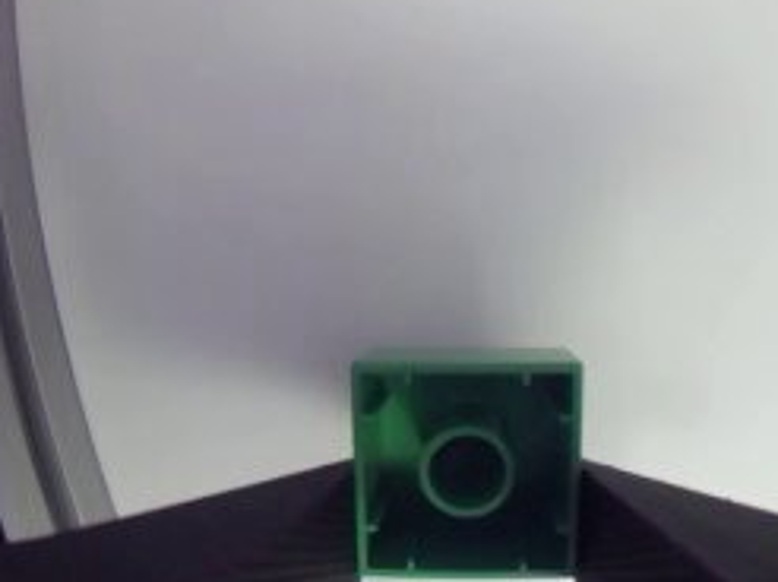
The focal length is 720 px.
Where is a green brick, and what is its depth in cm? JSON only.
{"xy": [482, 460], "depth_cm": 10.5}
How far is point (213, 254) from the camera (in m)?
0.139
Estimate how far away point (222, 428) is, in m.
0.140
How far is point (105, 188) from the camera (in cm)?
13.8
